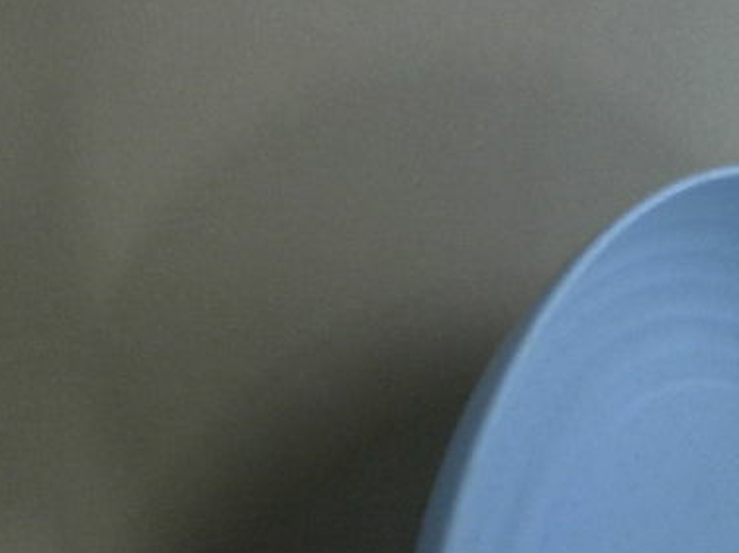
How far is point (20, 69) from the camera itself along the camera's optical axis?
0.609 feet

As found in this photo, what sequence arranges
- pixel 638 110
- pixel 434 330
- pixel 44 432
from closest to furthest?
pixel 44 432, pixel 434 330, pixel 638 110

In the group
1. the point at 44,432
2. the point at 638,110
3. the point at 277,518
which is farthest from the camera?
the point at 638,110

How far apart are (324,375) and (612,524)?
0.07 metres

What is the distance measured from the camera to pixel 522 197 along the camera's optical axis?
0.809ft

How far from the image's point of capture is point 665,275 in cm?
20.9

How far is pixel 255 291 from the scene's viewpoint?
0.21m

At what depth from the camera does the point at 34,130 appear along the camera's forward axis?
0.19m

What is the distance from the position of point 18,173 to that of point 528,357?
0.361 feet

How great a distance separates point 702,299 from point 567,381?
0.141 feet

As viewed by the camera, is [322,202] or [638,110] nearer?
[322,202]

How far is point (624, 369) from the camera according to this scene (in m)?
0.21

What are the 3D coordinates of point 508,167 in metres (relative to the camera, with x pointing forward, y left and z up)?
(0.244, -0.037, 0.029)

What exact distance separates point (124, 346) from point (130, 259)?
0.02m

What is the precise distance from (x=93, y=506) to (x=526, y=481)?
0.09m

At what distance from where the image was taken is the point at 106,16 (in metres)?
0.19

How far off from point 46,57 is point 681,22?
18.6cm

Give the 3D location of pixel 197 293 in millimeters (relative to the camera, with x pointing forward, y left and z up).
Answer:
(203, 39, -4)

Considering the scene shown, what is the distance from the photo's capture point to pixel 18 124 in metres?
0.18

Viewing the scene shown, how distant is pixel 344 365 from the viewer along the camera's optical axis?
0.720 ft

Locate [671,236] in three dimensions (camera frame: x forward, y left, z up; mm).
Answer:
(206, -67, 9)

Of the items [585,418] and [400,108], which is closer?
[585,418]

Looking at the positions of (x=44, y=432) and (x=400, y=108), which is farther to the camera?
(x=400, y=108)
